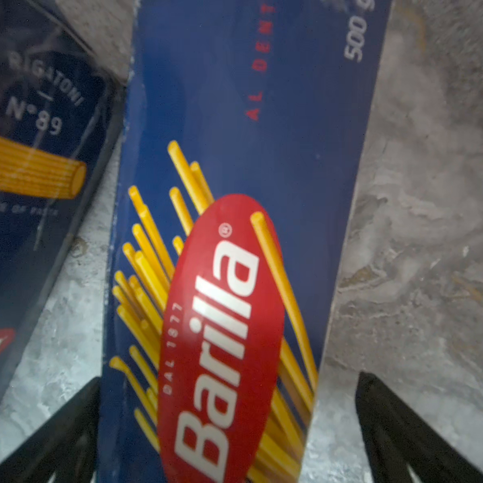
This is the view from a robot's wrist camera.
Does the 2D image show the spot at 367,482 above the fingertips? No.
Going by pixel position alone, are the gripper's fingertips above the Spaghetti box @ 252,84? No.
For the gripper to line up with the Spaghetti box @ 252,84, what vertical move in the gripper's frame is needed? You need 89mm up.
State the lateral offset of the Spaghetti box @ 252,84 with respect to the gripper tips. About 7mm right, I think.
